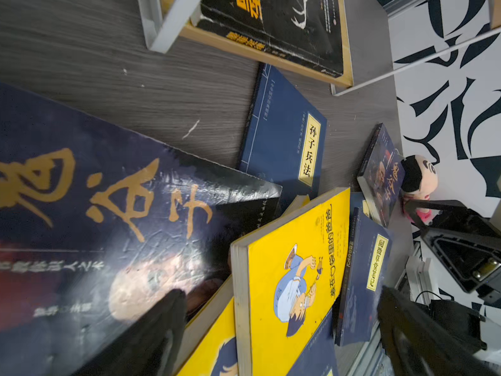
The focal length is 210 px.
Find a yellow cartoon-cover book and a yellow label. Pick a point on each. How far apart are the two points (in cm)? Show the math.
Yellow cartoon-cover book: at (213, 360), depth ≈ 14.7 cm
Yellow label: at (312, 132), depth ≈ 29.8 cm
Gap in the image plane ≈ 20.5 cm
Depth gap = 29.8 - 14.7 = 15.1 cm
Straight-line distance = sqrt(gap in the image plane^2 + depth gap^2) = sqrt(20.5^2 + 15.1^2) = 25.5 cm
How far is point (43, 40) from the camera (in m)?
0.124
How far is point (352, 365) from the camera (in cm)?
35.8
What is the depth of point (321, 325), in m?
0.276
